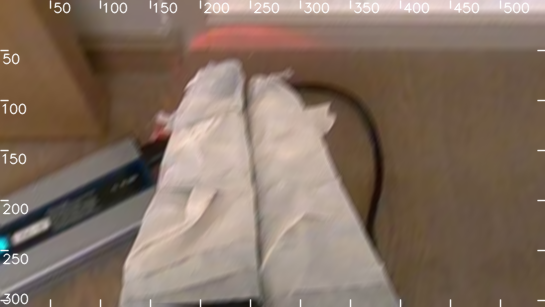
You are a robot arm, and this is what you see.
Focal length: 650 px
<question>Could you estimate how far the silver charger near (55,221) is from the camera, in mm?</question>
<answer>690 mm</answer>
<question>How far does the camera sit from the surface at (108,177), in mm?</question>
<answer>712 mm</answer>
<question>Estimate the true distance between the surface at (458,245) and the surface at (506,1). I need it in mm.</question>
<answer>290 mm</answer>
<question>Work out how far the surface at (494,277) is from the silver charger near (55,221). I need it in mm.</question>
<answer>482 mm</answer>
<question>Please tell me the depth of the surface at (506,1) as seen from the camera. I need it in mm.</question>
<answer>791 mm</answer>
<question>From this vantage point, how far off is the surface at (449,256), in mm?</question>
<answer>750 mm</answer>
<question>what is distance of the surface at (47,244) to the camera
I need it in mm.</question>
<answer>681 mm</answer>
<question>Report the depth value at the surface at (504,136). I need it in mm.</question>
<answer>806 mm</answer>
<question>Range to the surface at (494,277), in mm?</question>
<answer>745 mm</answer>
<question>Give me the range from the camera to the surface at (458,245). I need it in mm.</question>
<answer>755 mm</answer>
